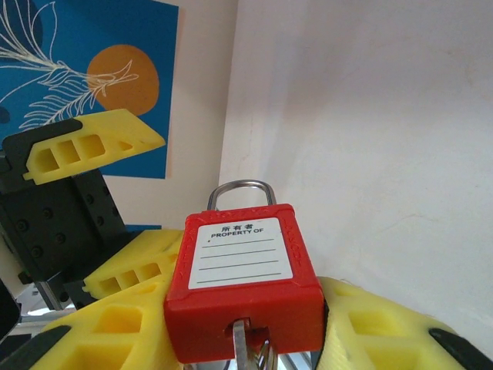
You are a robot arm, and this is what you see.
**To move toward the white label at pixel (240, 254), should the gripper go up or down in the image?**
up

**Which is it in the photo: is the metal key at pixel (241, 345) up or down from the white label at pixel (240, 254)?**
down

